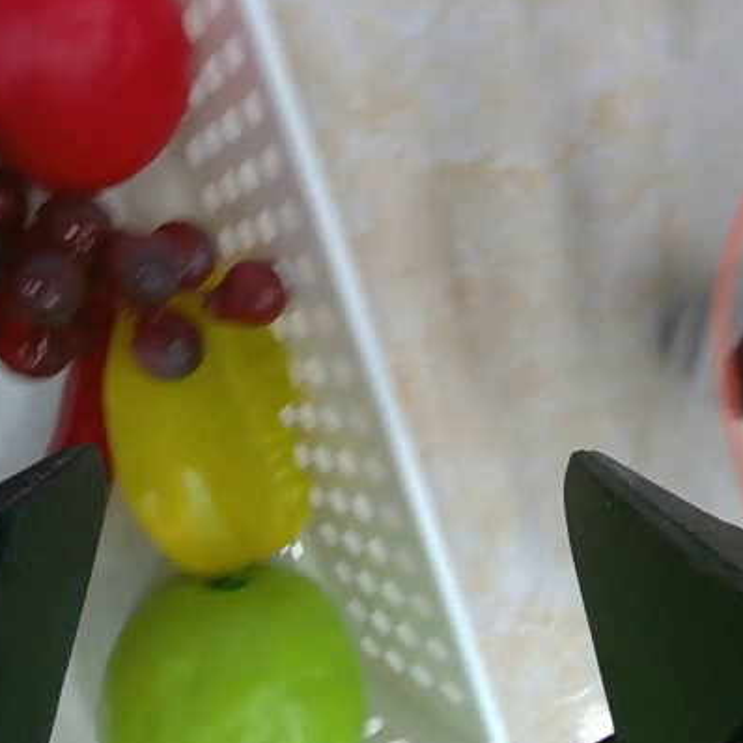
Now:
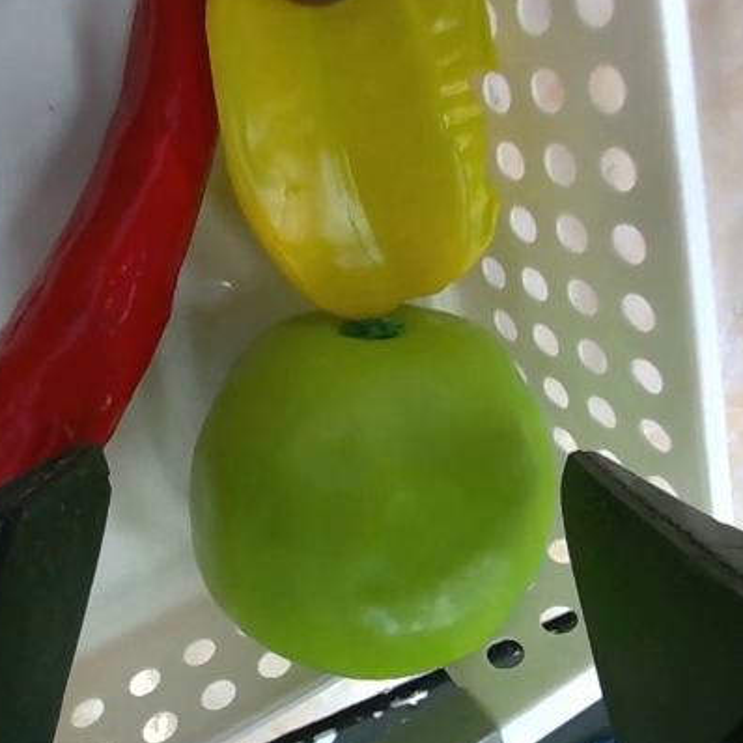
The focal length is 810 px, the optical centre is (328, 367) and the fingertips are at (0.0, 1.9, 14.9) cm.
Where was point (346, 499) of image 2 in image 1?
[200, 707]
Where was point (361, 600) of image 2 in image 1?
out of view
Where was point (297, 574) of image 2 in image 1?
out of view
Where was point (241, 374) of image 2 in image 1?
[133, 620]
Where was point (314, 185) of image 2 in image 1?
[177, 487]
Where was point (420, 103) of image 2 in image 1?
[244, 432]
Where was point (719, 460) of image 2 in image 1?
[477, 667]
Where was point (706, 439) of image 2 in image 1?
[463, 649]
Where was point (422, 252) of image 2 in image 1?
[254, 527]
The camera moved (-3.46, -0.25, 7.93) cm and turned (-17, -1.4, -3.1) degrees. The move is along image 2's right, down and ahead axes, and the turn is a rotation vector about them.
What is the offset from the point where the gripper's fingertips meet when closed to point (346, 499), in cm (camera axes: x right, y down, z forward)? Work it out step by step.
Same point in image 1: (200, 707)
Lens distortion: small
With the camera's turn undone = (200, 707) rotated by (17, 1.4, 3.1) degrees = (218, 442)
Parallax in x = 218 - 346 = -128 px
Pixels from centre = 218 - 328 = -110 px
Depth = (focal length * move right - pixels from centre * move ahead) / parallax = (810 * (-3.46) - (-110) * 7.93) / (-128) = (-2802.6 - (-872.3)) / (-128) = -1930.3 / (-128) = 15.1 cm
Right of the camera = (x - centre x) * depth / focal length = (346 - 328) * 15.1 / 810 = 0.3 cm
Down from the camera = (y - centre y) * depth / focal length = (499 - 367) * 15.1 / 810 = 2.5 cm
From the fingertips = (right, down, depth) - fingertips = (0.3, 2.5, 15.1) - (0.0, 1.9, 14.9) = (0.3, 0.6, 0.2) cm
Between the fingers? yes
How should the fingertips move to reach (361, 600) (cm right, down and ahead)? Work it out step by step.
Same point in image 1: out of view, so can't triangulate
Estimated depth ~ 14.4 cm
Right of the camera = (x - centre x) * depth / focal length = (361 - 328) * 14.4 / 810 = 0.6 cm
Down from the camera = (y - centre y) * depth / focal length = (600 - 367) * 14.4 / 810 = 4.1 cm
From the fingertips = (right, down, depth) - fingertips = (0.6, 4.1, 14.4) - (0.0, 1.9, 14.9) = (0.6, 2.2, -0.5) cm
Between the fingers? maybe
